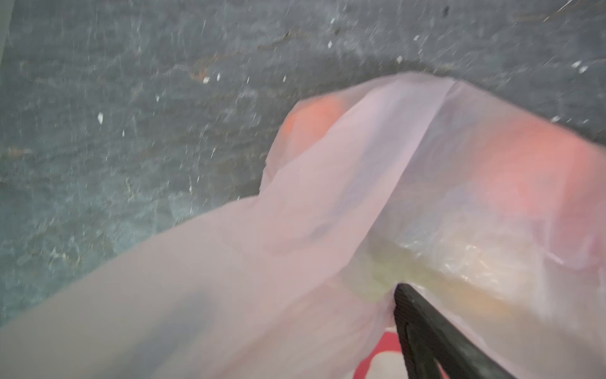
What distance separates point (144, 159) from the camera? 9.2 in
Guess how far point (74, 62) is from the lens. 9.8 in
Point (498, 80) nearer to the lens than point (157, 19)? Yes
Guess how far point (112, 33) is from the lens. 9.7 in
Using depth, how far is point (112, 33) from point (498, 80)? 16.6 in
How much distance separates the camera from point (276, 21)? 9.0 in
